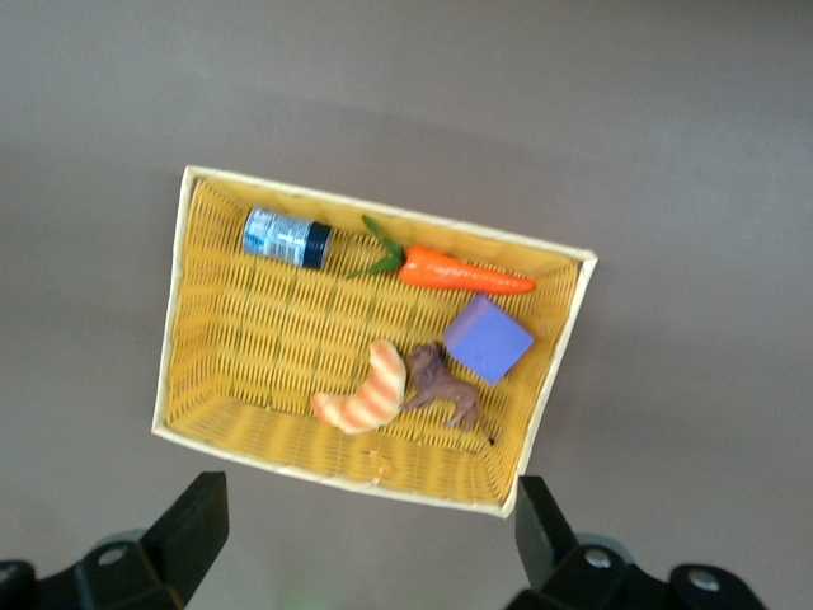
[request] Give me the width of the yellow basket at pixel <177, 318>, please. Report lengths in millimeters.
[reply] Approximately 379 millimeters.
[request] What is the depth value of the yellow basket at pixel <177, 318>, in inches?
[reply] Approximately 18.8 inches.
